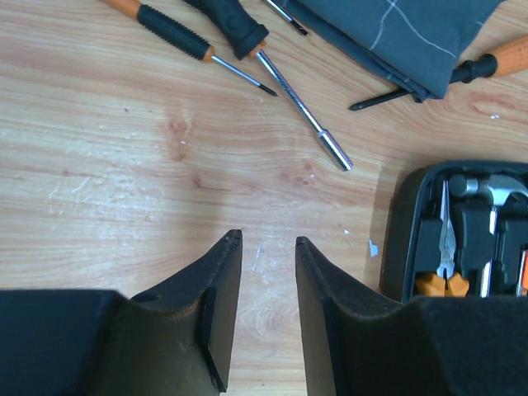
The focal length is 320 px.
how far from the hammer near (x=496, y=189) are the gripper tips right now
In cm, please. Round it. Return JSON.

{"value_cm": 20}

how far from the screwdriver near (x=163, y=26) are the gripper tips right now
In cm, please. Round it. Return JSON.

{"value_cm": 14}

